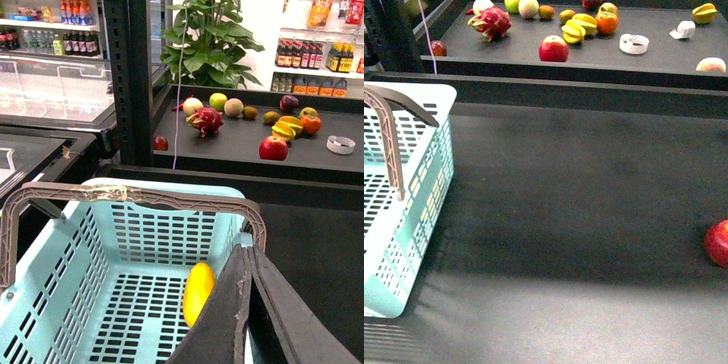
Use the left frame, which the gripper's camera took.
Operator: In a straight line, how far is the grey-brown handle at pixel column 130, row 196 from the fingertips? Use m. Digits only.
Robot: 0.248
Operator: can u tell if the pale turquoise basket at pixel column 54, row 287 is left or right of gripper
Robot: left
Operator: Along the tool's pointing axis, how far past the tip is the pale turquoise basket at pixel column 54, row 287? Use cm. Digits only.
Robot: 23.1
